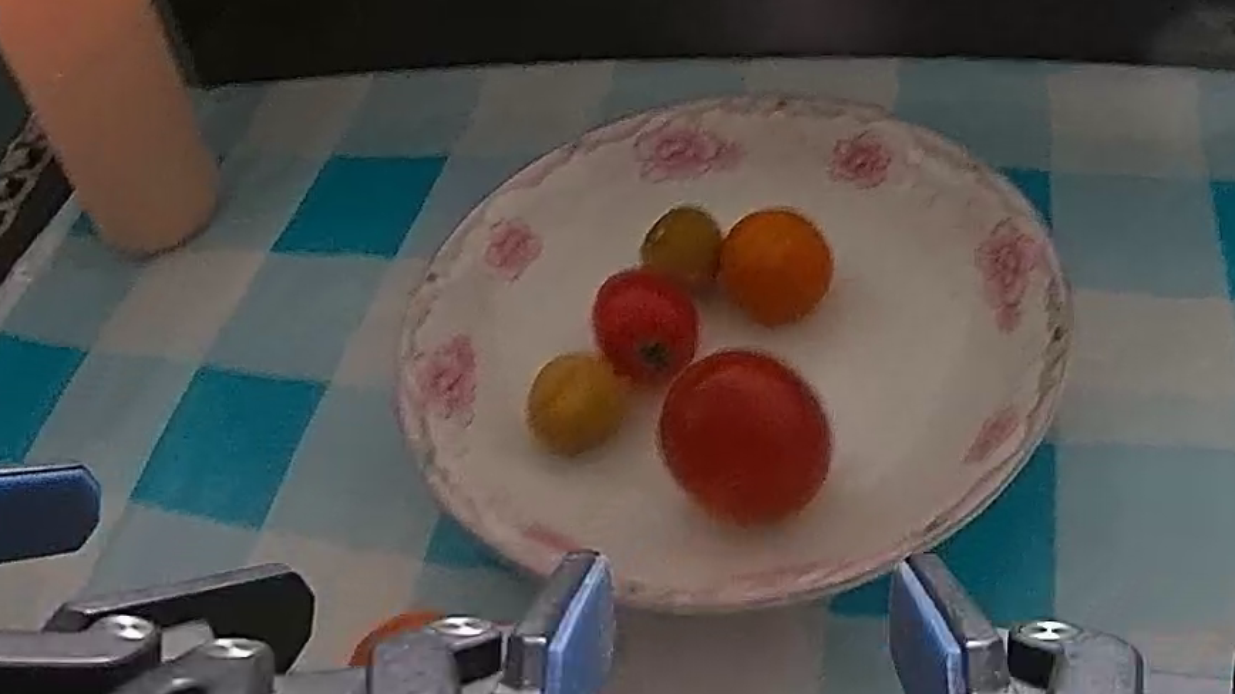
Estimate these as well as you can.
Input: Could a parallel gripper set to 3 inches close around the yellow fruit at pixel (579, 401)?
Options: Yes | No
Output: Yes
Input: Measure the width of the larger red tomato at pixel (744, 427) from the image.
Options: 1.2 inches | 1.7 inches | 2.5 inches | 0.8 inches
Output: 1.7 inches
Input: Which is farther away in this picture, the white flowered plate or the larger red tomato at pixel (744, 427)?
Options: the white flowered plate | the larger red tomato
Output: the white flowered plate
Input: What's the distance between the white flowered plate at pixel (935, 350) and the larger red tomato at pixel (744, 427)?
Options: 0.6 inches | 1.7 inches | 2.9 inches | 1.0 inches
Output: 2.9 inches
